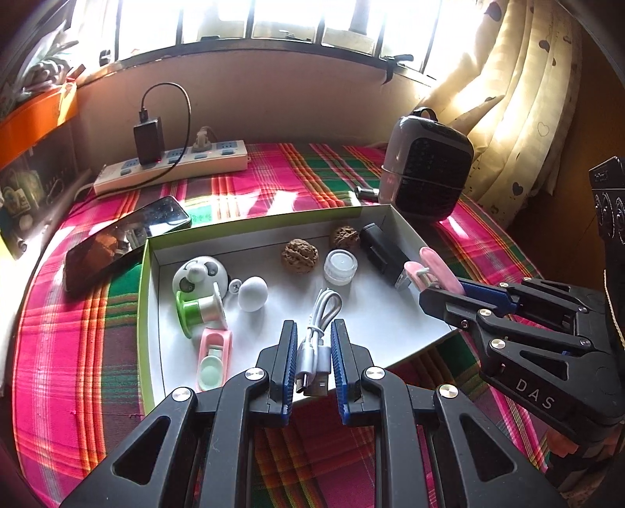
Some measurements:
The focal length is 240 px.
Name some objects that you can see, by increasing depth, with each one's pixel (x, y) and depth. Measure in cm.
white USB cable: [314, 362]; 10.6 cm
white panda figurine: [195, 278]; 16.0 cm
brown walnut: [298, 256]; 18.6 cm
green shallow box: [380, 318]; 18.8 cm
small clear round container: [340, 266]; 19.6 cm
brown walnut: [347, 238]; 21.1 cm
black portable speaker: [426, 166]; 23.6 cm
white power strip: [226, 156]; 30.4 cm

